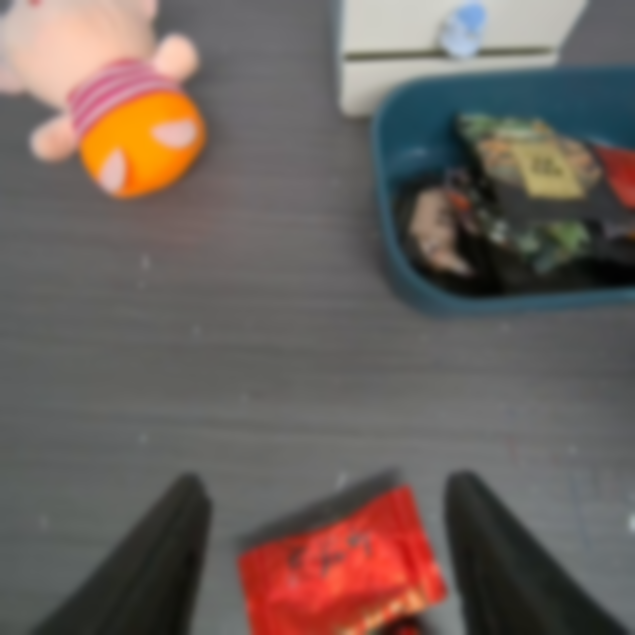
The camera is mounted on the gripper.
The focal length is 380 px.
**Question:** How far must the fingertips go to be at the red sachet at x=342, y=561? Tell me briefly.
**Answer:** Roughly 150 millimeters.

